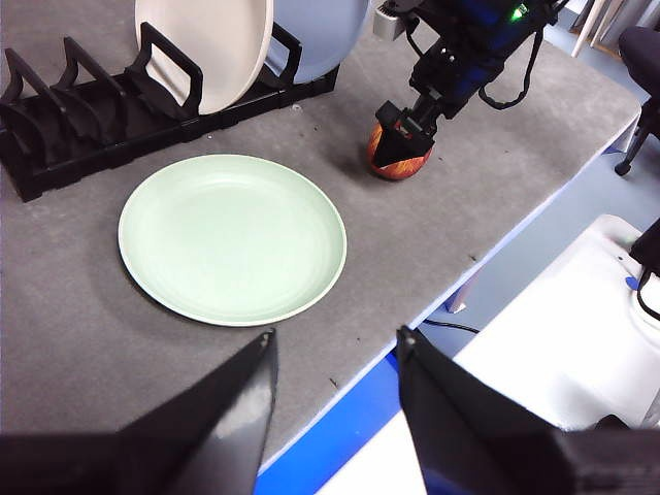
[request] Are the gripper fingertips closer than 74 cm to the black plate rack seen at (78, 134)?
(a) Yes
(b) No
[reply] a
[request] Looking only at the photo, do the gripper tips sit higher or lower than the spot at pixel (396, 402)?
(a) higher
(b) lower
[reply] a
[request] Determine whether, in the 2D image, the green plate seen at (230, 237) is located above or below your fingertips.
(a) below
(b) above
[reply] b
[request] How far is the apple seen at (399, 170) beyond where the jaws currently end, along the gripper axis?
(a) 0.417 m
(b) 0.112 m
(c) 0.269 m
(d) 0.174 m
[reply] a
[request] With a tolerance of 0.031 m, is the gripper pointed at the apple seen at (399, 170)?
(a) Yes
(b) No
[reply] b
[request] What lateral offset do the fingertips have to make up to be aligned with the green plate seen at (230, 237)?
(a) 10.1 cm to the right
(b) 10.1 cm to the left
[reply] b
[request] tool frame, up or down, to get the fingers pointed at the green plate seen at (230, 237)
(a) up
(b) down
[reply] b
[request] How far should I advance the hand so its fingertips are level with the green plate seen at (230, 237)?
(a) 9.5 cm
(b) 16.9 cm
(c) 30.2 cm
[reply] c
